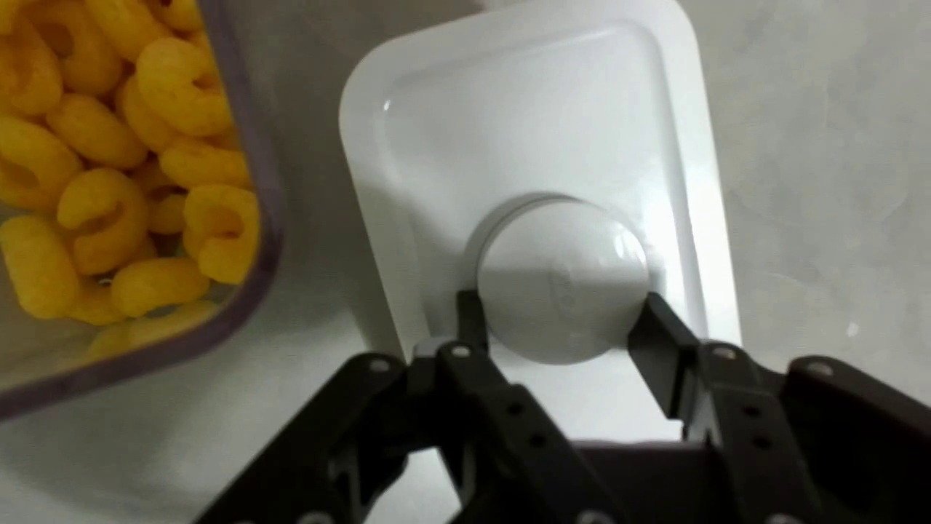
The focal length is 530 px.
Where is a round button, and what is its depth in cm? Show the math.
Pixel: (564, 275)
Edge pixels: (484, 251), (639, 313)
Size in the image = √((639 - 484)² + (313 - 251)²) = 167 px
True size ≈ 5.0 cm
Depth = focal length · true size / size in the image = 530 · 5.0 / 167 = 15.9 cm
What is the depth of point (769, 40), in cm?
27.9
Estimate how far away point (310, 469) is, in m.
0.086
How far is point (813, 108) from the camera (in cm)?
28.8
